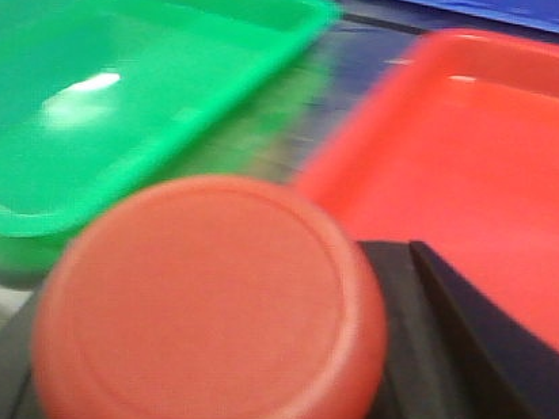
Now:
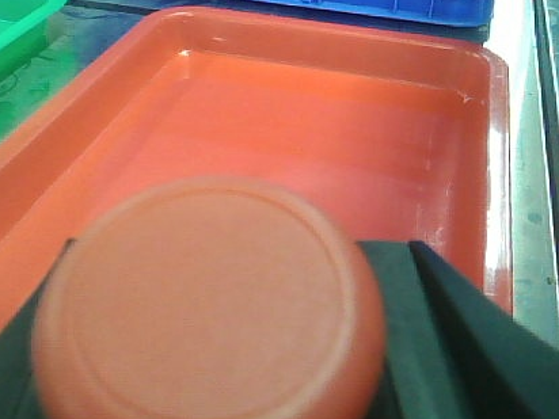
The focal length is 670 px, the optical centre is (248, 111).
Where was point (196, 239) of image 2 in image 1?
moved
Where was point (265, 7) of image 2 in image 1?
[543, 37]
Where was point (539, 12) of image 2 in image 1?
out of view
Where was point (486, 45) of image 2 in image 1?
out of view
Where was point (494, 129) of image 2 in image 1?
out of view
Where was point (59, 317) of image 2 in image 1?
on the gripper
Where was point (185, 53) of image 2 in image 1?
[461, 79]
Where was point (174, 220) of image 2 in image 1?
moved
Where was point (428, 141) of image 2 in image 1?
out of view
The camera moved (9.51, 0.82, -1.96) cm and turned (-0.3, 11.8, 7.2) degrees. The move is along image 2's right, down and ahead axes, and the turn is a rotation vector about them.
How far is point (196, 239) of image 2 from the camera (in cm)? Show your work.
Same point in image 1: it moved, so can't triangulate
Depth ≈ 7.6 cm
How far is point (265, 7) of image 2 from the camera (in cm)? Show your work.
Same point in image 1: (543, 37)
Lens distortion: small
With the camera's turn undone = (543, 37) rotated by (0.3, -11.8, -7.2) degrees = (380, 12)
Disparity in x = 380 − 265 = 115 px
Pixels from centre = 380 − 248 = 132 px
Depth = (focal length × move right − pixels from centre × move ahead) / disparity = (670 × 9.51 − 132 × (-1.96)) / 115 = (6371.7 − (-258.72)) / 115 = 6630.42 / 115 = 57.7 cm
